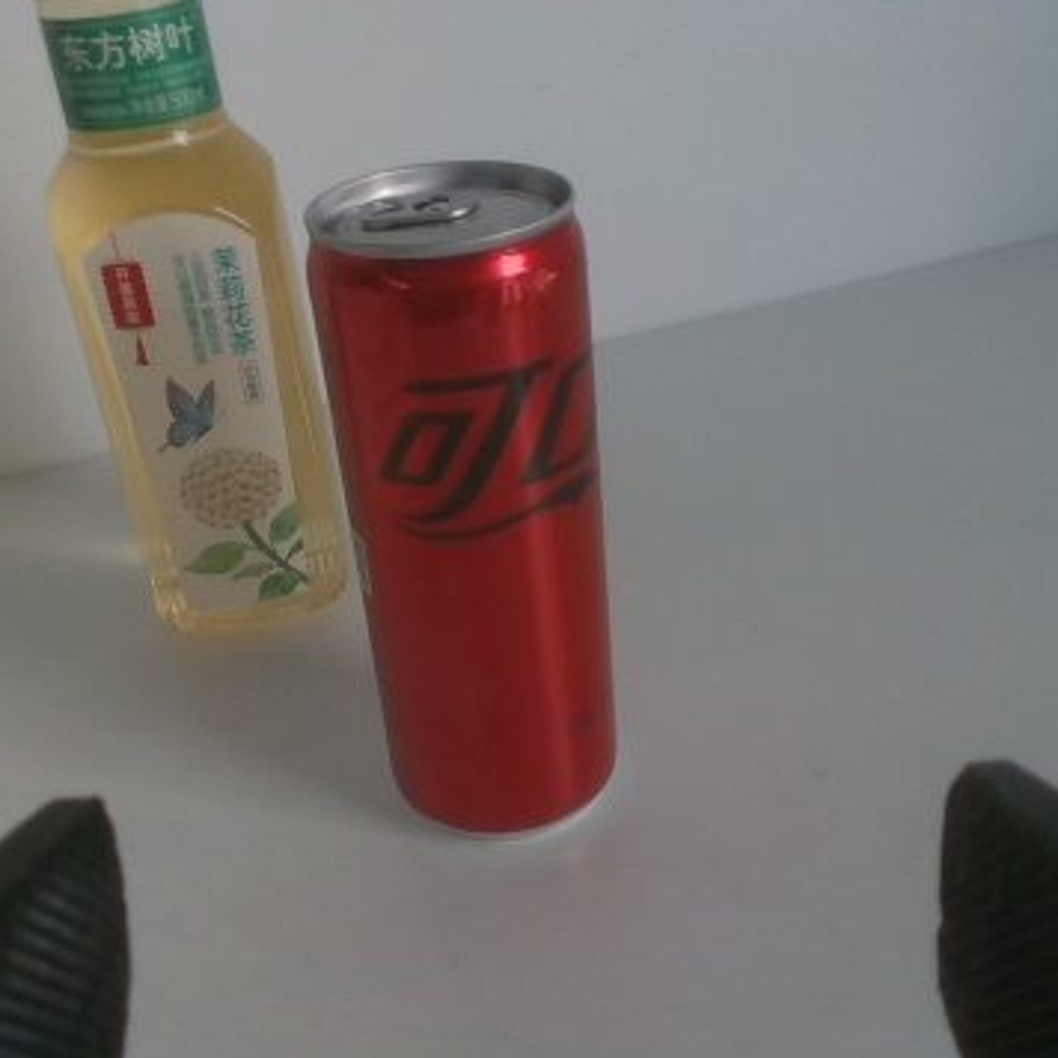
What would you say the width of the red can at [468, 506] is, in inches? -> 2.1
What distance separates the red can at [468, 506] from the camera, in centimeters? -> 26.8
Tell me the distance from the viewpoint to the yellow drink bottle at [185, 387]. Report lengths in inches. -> 14.3
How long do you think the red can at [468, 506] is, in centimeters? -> 15.3
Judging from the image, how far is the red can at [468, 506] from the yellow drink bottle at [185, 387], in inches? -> 5.1
